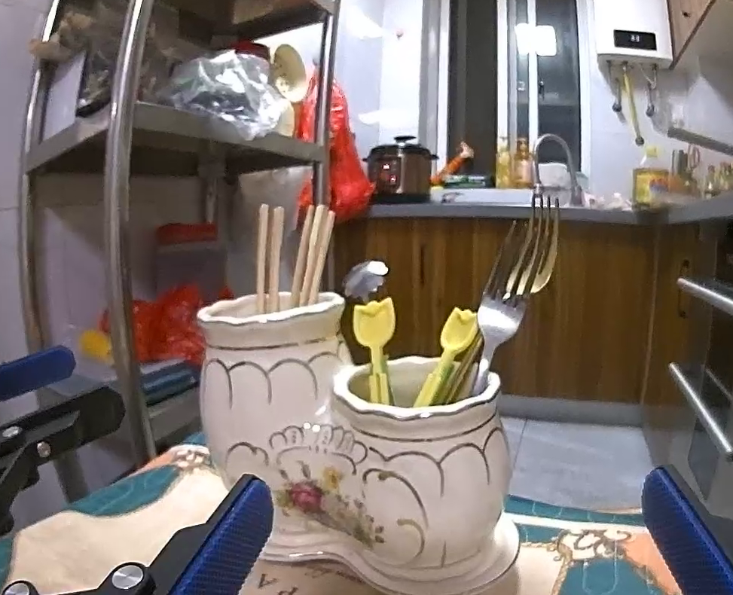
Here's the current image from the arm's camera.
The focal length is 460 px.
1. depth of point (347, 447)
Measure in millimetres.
204 mm.
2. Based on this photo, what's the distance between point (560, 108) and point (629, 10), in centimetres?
63.4 cm.
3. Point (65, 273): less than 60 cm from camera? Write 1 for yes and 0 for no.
0
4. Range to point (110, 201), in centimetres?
54.2 cm.
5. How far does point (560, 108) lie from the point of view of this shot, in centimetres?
204.0 cm.
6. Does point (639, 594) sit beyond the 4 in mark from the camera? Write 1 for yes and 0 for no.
1
